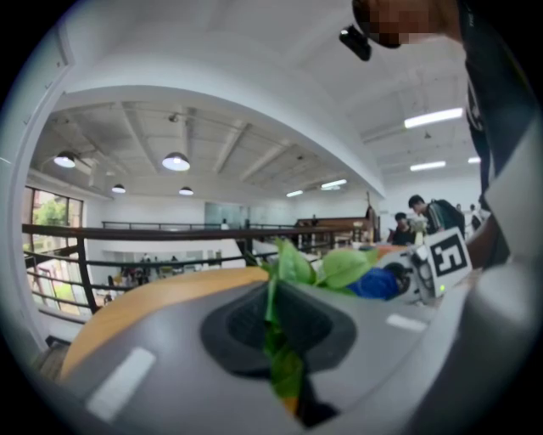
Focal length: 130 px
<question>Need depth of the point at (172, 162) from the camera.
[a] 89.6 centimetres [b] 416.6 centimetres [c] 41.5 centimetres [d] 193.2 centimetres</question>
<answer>[d] 193.2 centimetres</answer>
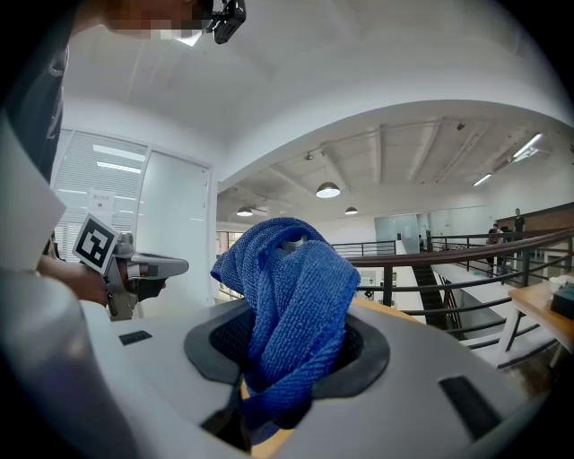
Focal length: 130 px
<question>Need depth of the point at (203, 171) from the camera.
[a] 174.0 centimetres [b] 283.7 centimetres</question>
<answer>[a] 174.0 centimetres</answer>
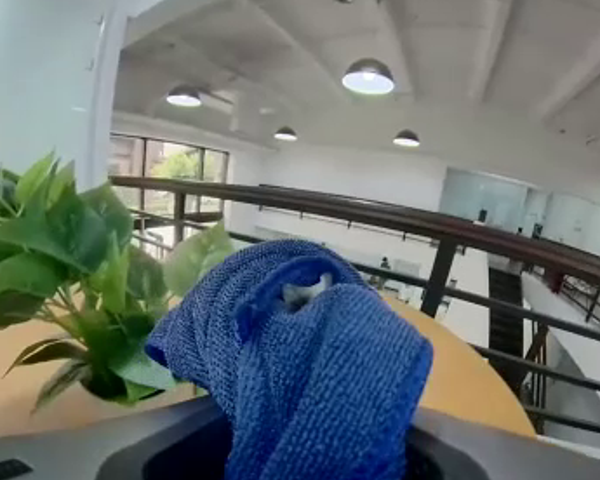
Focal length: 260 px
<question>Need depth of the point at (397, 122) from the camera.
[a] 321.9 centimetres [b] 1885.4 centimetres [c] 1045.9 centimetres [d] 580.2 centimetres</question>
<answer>[d] 580.2 centimetres</answer>
